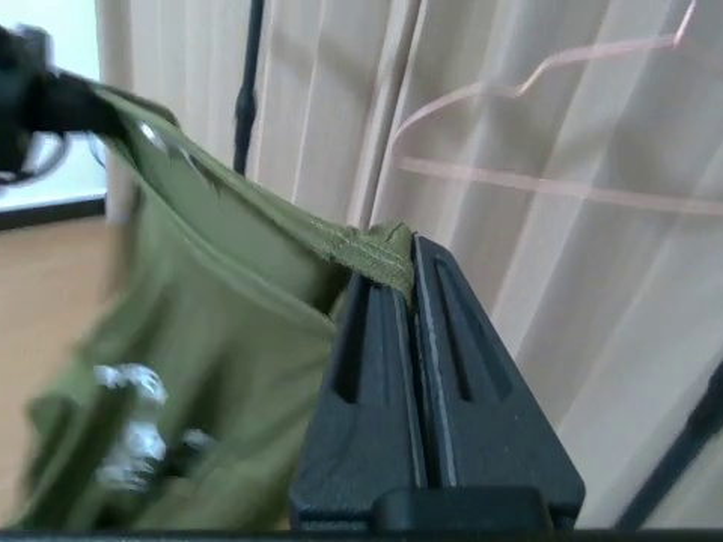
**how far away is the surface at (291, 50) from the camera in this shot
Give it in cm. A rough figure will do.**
86 centimetres.

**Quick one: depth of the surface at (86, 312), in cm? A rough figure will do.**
142 centimetres.

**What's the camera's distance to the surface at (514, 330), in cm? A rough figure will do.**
84 centimetres.

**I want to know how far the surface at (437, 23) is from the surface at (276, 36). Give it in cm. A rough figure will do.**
32 centimetres.

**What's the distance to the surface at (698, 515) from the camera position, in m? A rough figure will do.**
0.74 metres.

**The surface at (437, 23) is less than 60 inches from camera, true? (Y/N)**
Y.

